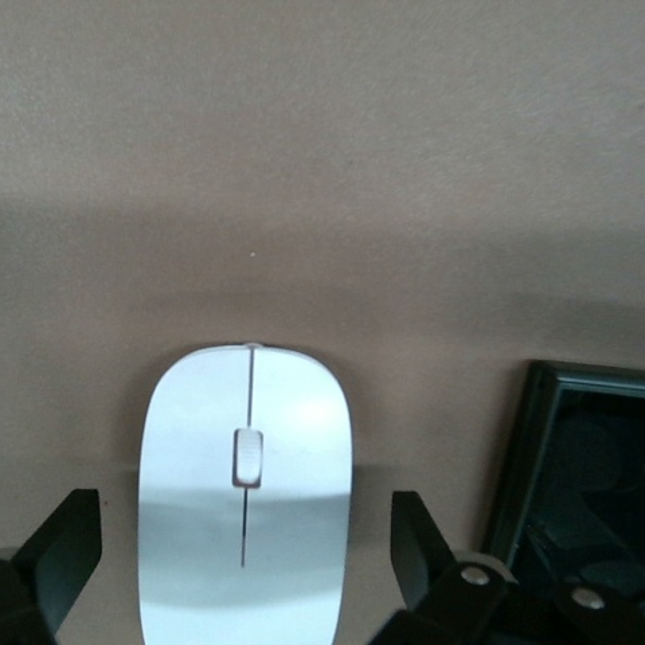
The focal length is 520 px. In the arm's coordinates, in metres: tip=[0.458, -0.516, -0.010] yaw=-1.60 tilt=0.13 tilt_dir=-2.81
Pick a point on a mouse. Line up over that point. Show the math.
Mouse: at (245, 516)
Going straight down, the gripper lands at: (245, 525)
Error right in the picture ≈ 0.000 m
Error up in the picture ≈ 0.022 m
Picture right, in the arm's axes = (cos(yaw), sin(yaw)) = (cos(-1.60), sin(-1.60)) = (-0.029, -1.000)
Picture up, in the arm's axes = (-sin(yaw), cos(yaw)) = (1.000, -0.029)
Move = error right × picture right + error up × picture up = 0.000 × (-0.029, -1.000) + 0.022 × (1.000, -0.029) = (0.022, -0.001) m
Goal = tip + move = (0.458, -0.516) + (0.022, -0.001) = (0.480, -0.517) m
Length of the move = √(0.022² + (-0.001)²) = 0.022 m
Lined up before moving (within 0.02 m)? 0.022 ≥ 0.02, so no
